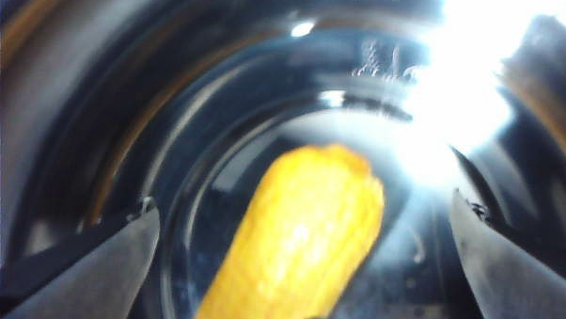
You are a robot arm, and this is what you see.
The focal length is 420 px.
(1) I need the offset from my fingertips to the single corn at (296, 253) along my own left/right, up/down and forward/back axes.
Solution: 3 mm to the left; 5 mm down; 15 mm back
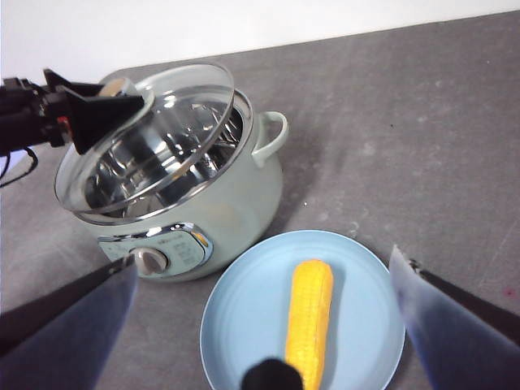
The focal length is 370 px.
(2) I need the offset from my fingertips to the plate at (236, 325) along my own left/right, up/down and forward/back axes.
Solution: 32 mm to the left; 198 mm down; 196 mm forward
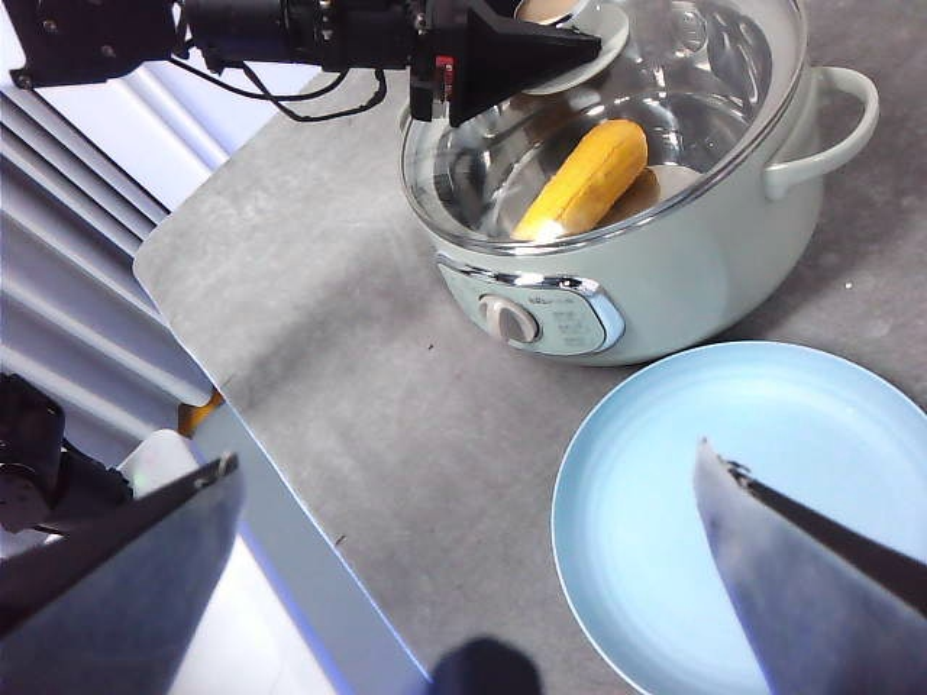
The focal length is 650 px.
(3) I need the offset from my fingertips to the plate at (652, 493) along my own left/right, up/down and forward/back axes.
Solution: 102 mm to the right; 143 mm down; 204 mm forward
